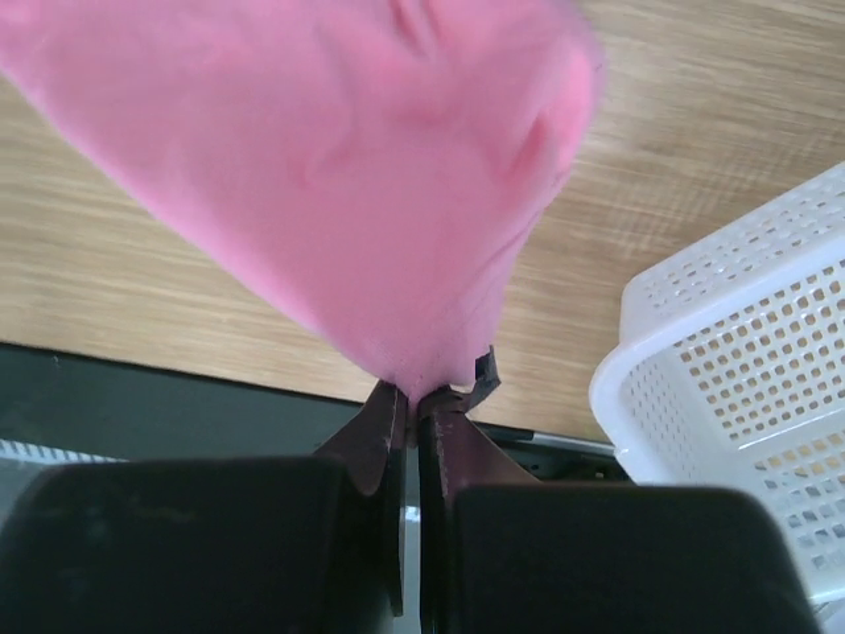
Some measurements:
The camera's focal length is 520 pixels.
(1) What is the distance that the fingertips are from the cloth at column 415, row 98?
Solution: About 176 mm.
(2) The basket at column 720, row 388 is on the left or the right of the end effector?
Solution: Right.
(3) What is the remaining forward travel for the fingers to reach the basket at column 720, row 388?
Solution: About 114 mm.
